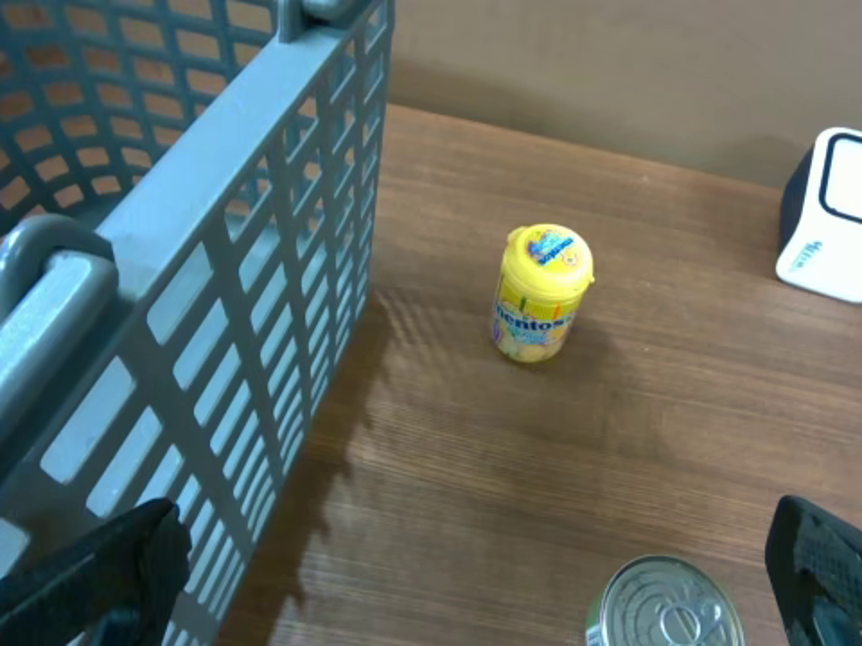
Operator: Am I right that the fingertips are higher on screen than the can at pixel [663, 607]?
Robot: Yes.
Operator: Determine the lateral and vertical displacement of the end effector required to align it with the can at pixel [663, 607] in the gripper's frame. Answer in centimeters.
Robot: Go 9.7 centimeters to the right and 19.4 centimeters down.
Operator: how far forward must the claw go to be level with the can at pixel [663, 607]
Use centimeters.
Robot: The can at pixel [663, 607]: 13.6 centimeters.
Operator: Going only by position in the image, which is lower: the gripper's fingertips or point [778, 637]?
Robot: In the image, point [778, 637] appears lower than the gripper's fingertips.
